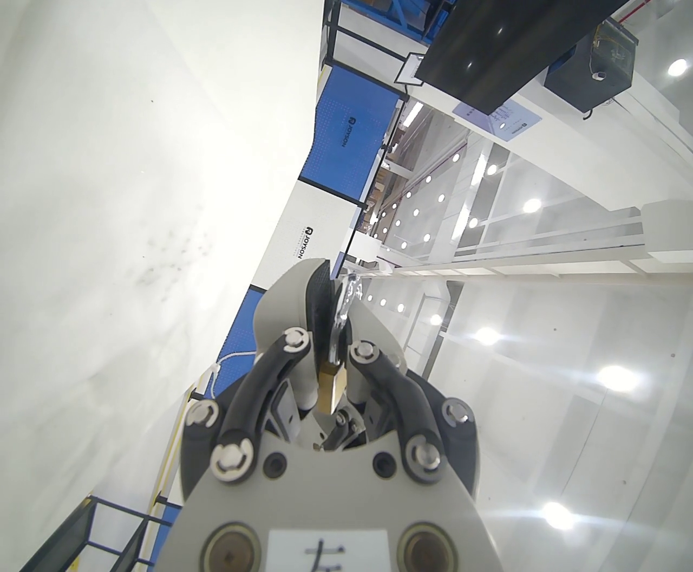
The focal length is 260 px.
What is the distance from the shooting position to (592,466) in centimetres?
301.1

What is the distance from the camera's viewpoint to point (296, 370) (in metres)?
0.090

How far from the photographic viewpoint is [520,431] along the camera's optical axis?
393.7cm

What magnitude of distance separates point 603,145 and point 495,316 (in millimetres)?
3222

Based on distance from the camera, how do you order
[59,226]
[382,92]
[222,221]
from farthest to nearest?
[382,92] → [222,221] → [59,226]

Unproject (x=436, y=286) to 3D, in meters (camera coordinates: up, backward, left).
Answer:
(-0.005, -6.187, -2.402)

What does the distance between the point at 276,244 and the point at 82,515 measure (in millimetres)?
2632

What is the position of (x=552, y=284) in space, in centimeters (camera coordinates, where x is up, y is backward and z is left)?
(3.1, -418.1, -361.5)

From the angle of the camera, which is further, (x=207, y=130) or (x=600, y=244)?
(x=600, y=244)

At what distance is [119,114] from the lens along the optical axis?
107 mm

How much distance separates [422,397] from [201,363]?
506 millimetres

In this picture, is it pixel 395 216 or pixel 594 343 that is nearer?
pixel 594 343

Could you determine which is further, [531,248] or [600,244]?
[531,248]

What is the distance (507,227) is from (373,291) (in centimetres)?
424.0

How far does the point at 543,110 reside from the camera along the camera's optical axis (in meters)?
2.300

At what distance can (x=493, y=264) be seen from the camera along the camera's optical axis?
460.0 centimetres

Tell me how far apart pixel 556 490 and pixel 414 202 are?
21.605 feet

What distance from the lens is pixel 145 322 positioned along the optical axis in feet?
0.681

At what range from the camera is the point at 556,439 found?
3.490 meters

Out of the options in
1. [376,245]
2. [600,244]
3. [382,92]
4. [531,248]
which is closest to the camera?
[382,92]

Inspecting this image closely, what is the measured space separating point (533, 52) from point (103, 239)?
2.590 m

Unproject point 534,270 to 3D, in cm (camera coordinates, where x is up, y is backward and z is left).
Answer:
(25.8, -422.5, -332.5)

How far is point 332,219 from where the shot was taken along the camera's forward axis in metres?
3.024
